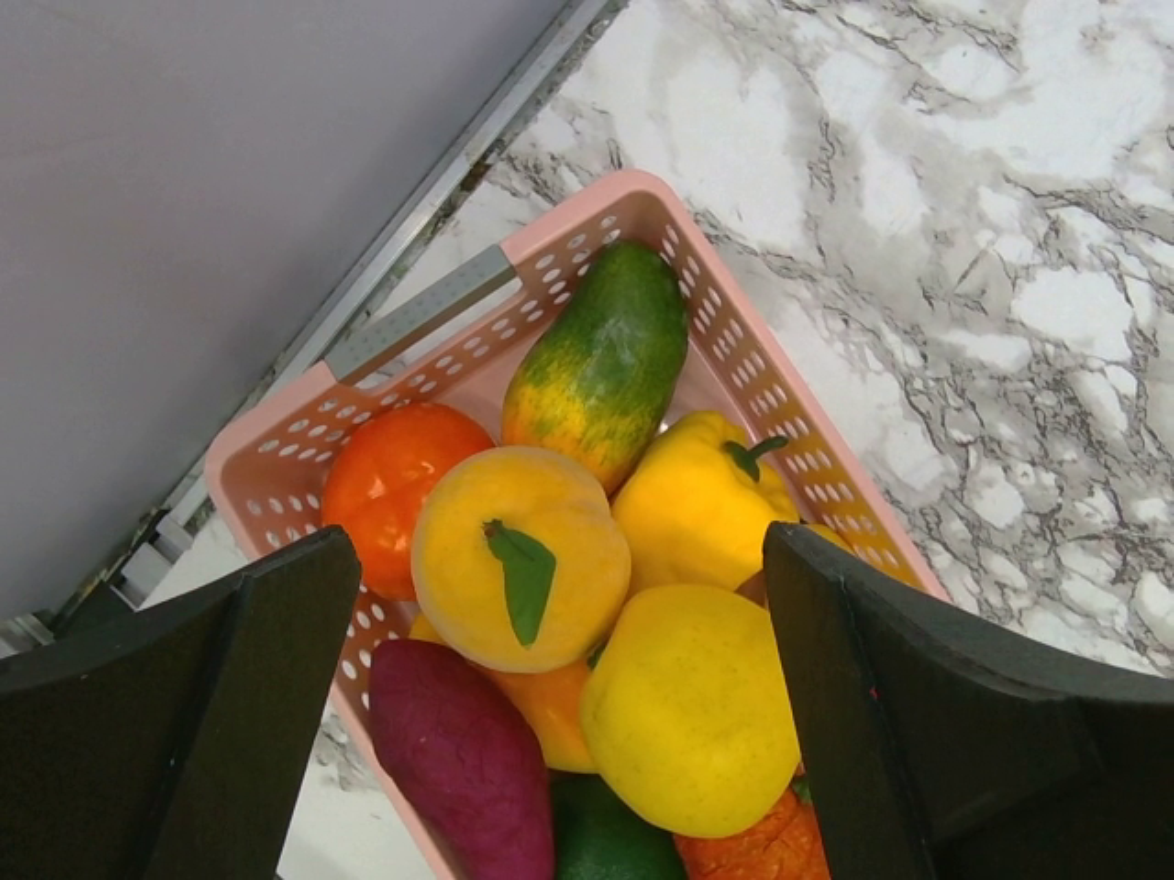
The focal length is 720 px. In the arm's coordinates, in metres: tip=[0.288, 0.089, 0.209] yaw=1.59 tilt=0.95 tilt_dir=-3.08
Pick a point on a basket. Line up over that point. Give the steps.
Basket: at (270, 457)
Spot straight below the gripper: (586, 526)
Gap right in the picture ≈ -0.131 m
Gap up in the picture ≈ 0.028 m
Picture right, in the arm's axes = (cos(yaw), sin(yaw)) = (cos(1.59), sin(1.59)) = (-0.019, 1.000)
Picture up, in the arm's axes = (-sin(yaw), cos(yaw)) = (-1.000, -0.019)
Move = gap right × picture right + gap up × picture up = -0.131 × (-0.019, 1.000) + 0.028 × (-1.000, -0.019) = (-0.026, -0.132) m
Goal = tip + move = (0.288, 0.089) + (-0.026, -0.132) = (0.262, -0.043) m
Distance to move = √((-0.026)² + (-0.132)²) = 0.135 m
Lined up to begin with (within 0.02 m)? 0.135 ≥ 0.02, so no
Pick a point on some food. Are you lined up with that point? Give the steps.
Food: at (589, 395)
Spot straight below the gripper: (586, 526)
Gap right in the picture ≈ -0.001 m
Gap up in the picture ≈ 0.051 m
Picture right, in the arm's axes = (cos(yaw), sin(yaw)) = (cos(1.59), sin(1.59)) = (-0.019, 1.000)
Picture up, in the arm's axes = (-sin(yaw), cos(yaw)) = (-1.000, -0.019)
Move = gap right × picture right + gap up × picture up = -0.001 × (-0.019, 1.000) + 0.051 × (-1.000, -0.019) = (-0.051, -0.002) m
Goal = tip + move = (0.288, 0.089) + (-0.051, -0.002) = (0.237, 0.087) m
Distance to move = √((-0.051)² + (-0.002)²) = 0.051 m
Lined up (within 0.02 m)? 0.051 ≥ 0.02, so no
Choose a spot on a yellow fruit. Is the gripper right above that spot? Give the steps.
Yellow fruit: at (690, 734)
Spot straight below the gripper: (586, 526)
Gap right in the picture ≈ 0.032 m
Gap up in the picture ≈ -0.061 m
Picture right, in the arm's axes = (cos(yaw), sin(yaw)) = (cos(1.59), sin(1.59)) = (-0.019, 1.000)
Picture up, in the arm's axes = (-sin(yaw), cos(yaw)) = (-1.000, -0.019)
Move = gap right × picture right + gap up × picture up = 0.032 × (-0.019, 1.000) + (-0.061) × (-1.000, -0.019) = (0.060, 0.033) m
Goal = tip + move = (0.288, 0.089) + (0.060, 0.033) = (0.348, 0.122) m
Distance to move = √(0.060² + 0.033²) = 0.068 m
Lined up (within 0.02 m)? 0.068 ≥ 0.02, so no
